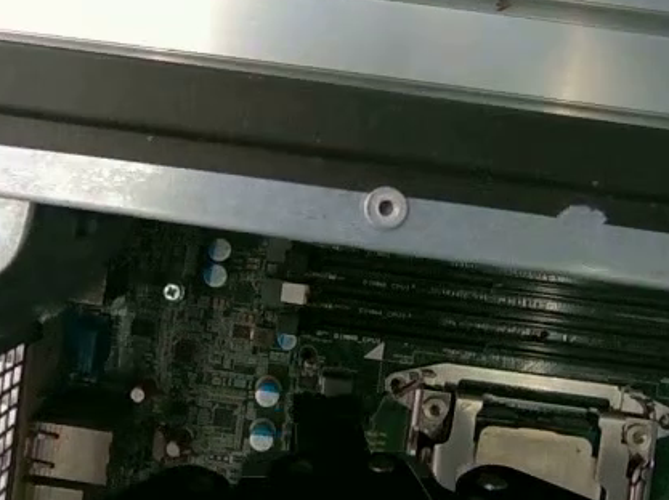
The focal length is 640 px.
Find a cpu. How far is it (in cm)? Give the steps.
Position in the image: (541, 444)
Edge pixels: (478, 437), (594, 469)
Size in the image = √((594 − 478)² + (469 − 437)²) = 120 px
Actual size ≈ 4.0 cm
Depth = focal length × actual size / size in the image = 640 × 4.0 / 120 = 21.3 cm
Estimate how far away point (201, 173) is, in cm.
7.5
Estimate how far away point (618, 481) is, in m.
0.211
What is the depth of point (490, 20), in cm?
25.0
